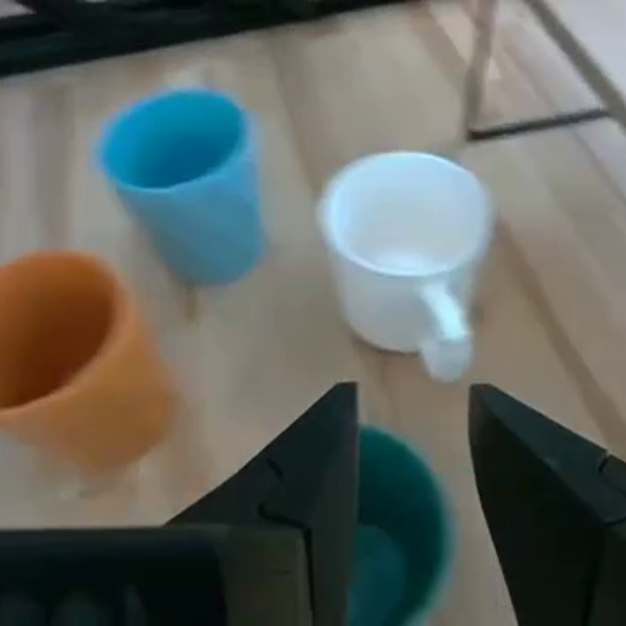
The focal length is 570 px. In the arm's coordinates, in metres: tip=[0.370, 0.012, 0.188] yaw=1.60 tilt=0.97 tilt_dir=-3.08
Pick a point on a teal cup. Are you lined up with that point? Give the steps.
Teal cup: pixel (402, 531)
Going straight down, the gripper lands at: (421, 545)
Gap right in the picture ≈ -0.007 m
Gap up in the picture ≈ 0.013 m
Picture right, in the arm's axes = (cos(yaw), sin(yaw)) = (cos(1.60), sin(1.60)) = (-0.029, 1.000)
Picture up, in the arm's axes = (-sin(yaw), cos(yaw)) = (-1.000, -0.029)
Move = gap right * picture right + gap up * picture up = -0.007 * (-0.029, 1.000) + 0.013 * (-1.000, -0.029) = (-0.013, -0.007) m
New position = tip + move = (0.370, 0.012) + (-0.013, -0.007) = (0.357, 0.005) m
Length of the move = sqrt((-0.013)^2 + (-0.007)^2) = 0.015 m
Lined up (within 0.02 m)? 0.015 < 0.02, so yes
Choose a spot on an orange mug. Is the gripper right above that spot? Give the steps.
Orange mug: pixel (42, 367)
Going straight down, the gripper lands at: (421, 545)
Gap right in the picture ≈ -0.197 m
Gap up in the picture ≈ 0.100 m
Picture right, in the arm's axes = (cos(yaw), sin(yaw)) = (cos(1.60), sin(1.60)) = (-0.029, 1.000)
Picture up, in the arm's axes = (-sin(yaw), cos(yaw)) = (-1.000, -0.029)
Move = gap right * picture right + gap up * picture up = -0.197 * (-0.029, 1.000) + 0.100 * (-1.000, -0.029) = (-0.094, -0.200) m
New position = tip + move = (0.370, 0.012) + (-0.094, -0.200) = (0.276, -0.188) m
Length of the move = sqrt((-0.094)^2 + (-0.200)^2) = 0.221 m
Lined up (within 0.02 m)? 0.221 >= 0.02, so no
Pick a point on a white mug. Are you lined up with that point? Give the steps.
White mug: pixel (406, 207)
Going straight down, the gripper lands at: (421, 545)
Gap right in the picture ≈ 0.000 m
Gap up in the picture ≈ 0.186 m
Picture right, in the arm's axes = (cos(yaw), sin(yaw)) = (cos(1.60), sin(1.60)) = (-0.029, 1.000)
Picture up, in the arm's axes = (-sin(yaw), cos(yaw)) = (-1.000, -0.029)
Move = gap right * picture right + gap up * picture up = 0.000 * (-0.029, 1.000) + 0.186 * (-1.000, -0.029) = (-0.186, -0.005) m
New position = tip + move = (0.370, 0.012) + (-0.186, -0.005) = (0.184, 0.007) m
Length of the move = sqrt((-0.186)^2 + (-0.005)^2) = 0.186 m
Lined up (within 0.02 m)? 0.186 >= 0.02, so no
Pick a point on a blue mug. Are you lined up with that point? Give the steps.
Blue mug: pixel (178, 159)
Going straight down, the gripper lands at: (421, 545)
Gap right in the picture ≈ -0.145 m
Gap up in the picture ≈ 0.241 m
Picture right, in the arm's axes = (cos(yaw), sin(yaw)) = (cos(1.60), sin(1.60)) = (-0.029, 1.000)
Picture up, in the arm's axes = (-sin(yaw), cos(yaw)) = (-1.000, -0.029)
Move = gap right * picture right + gap up * picture up = -0.145 * (-0.029, 1.000) + 0.241 * (-1.000, -0.029) = (-0.237, -0.152) m
New position = tip + move = (0.370, 0.012) + (-0.237, -0.152) = (0.133, -0.140) m
Length of the move = sqrt((-0.237)^2 + (-0.152)^2) = 0.282 m
Lined up (within 0.02 m)? 0.282 >= 0.02, so no
